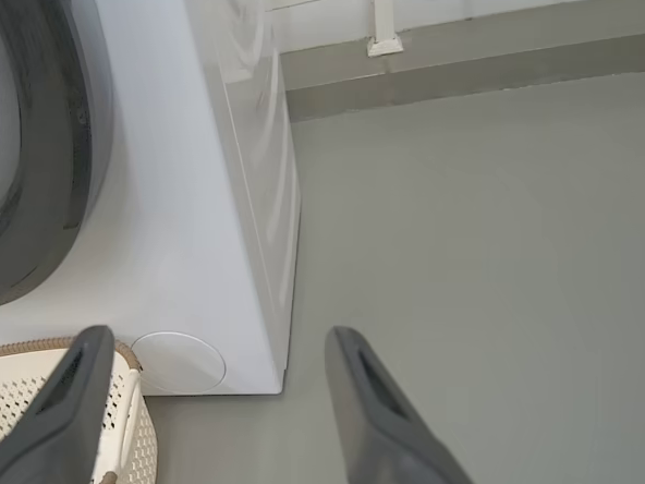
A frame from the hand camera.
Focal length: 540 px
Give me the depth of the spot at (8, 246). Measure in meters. 0.415
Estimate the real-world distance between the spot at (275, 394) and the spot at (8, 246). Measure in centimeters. 33.3
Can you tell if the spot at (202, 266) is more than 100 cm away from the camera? nope
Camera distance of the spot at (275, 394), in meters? 0.605
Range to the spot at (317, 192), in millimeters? 997
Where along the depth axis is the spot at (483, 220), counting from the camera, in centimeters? 86.9
